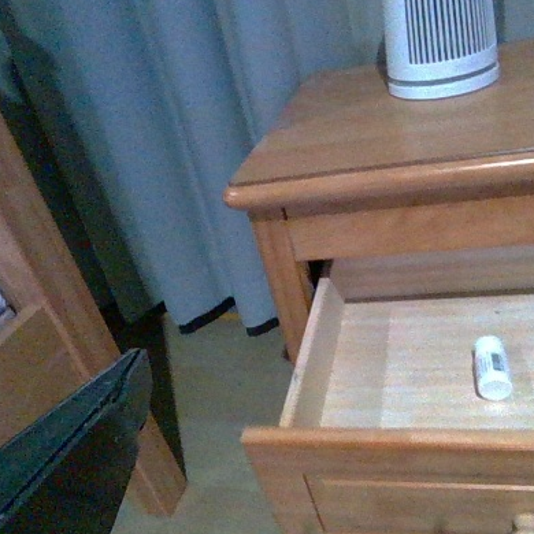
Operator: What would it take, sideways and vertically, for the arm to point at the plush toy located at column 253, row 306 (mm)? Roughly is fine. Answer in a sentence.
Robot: I can't spot any plush toy.
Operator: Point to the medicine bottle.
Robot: column 493, row 367
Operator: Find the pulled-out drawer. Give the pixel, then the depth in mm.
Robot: column 455, row 449, 345 millimetres
